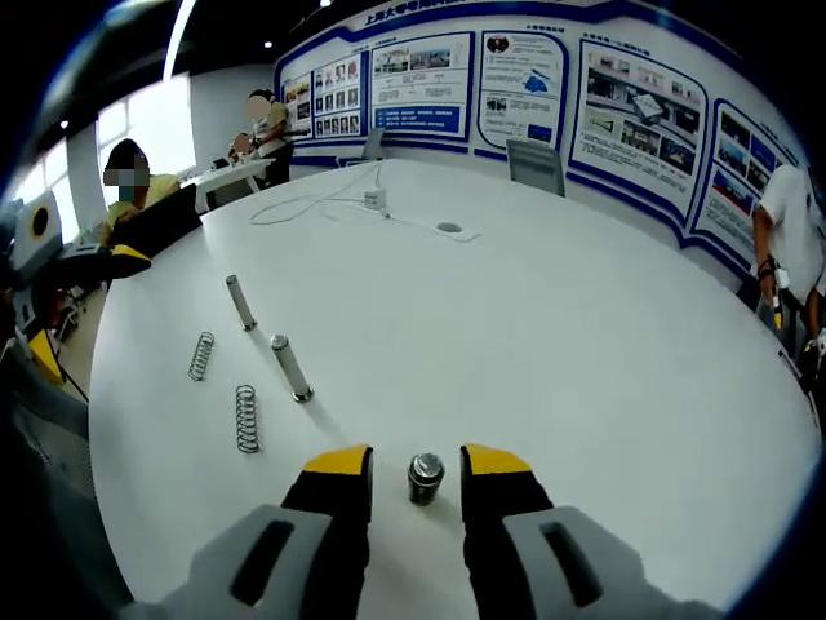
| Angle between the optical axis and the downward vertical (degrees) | 51 |
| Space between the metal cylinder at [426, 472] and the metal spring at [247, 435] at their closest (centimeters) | 10.5 |
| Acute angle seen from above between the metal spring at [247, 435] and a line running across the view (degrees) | 65 |
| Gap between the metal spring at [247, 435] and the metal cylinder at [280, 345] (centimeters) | 3.3 |
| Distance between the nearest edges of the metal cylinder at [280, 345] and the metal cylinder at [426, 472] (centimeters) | 9.8 |
